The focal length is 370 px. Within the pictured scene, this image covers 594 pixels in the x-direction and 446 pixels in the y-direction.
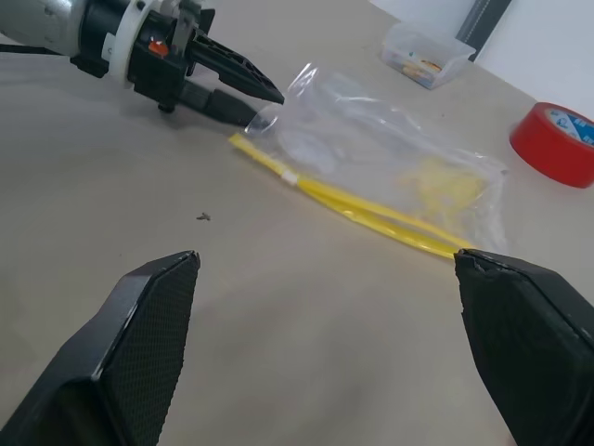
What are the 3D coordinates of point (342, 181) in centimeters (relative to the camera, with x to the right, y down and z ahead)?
(4.2, -3.4, 30.2)

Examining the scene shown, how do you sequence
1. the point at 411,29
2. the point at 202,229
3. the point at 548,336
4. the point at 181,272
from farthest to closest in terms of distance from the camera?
the point at 411,29
the point at 202,229
the point at 181,272
the point at 548,336

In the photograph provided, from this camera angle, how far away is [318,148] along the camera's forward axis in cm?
32.4

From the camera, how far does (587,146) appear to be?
39.6 centimetres

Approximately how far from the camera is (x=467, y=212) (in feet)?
1.051

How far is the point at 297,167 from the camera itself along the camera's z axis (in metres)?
0.297

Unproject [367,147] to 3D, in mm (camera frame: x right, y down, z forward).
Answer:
(71, -72, 347)

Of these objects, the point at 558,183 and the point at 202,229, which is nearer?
the point at 202,229

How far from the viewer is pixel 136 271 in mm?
79

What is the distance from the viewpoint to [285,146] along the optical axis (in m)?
0.312

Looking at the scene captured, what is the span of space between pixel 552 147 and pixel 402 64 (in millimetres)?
230

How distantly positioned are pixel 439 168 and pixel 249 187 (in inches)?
7.96

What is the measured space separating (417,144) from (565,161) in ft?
0.607

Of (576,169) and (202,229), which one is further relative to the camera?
(576,169)

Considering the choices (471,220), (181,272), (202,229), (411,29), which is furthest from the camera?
(411,29)

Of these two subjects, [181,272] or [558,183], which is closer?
[181,272]

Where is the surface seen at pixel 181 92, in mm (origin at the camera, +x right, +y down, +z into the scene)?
(-83, -98, 271)

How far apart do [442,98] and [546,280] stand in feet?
1.631

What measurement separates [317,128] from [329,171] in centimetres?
6.0

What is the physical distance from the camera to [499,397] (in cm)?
7.5

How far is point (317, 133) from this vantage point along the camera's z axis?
1.112ft

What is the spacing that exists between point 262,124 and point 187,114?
6.5 cm

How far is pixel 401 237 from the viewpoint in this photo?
274 mm
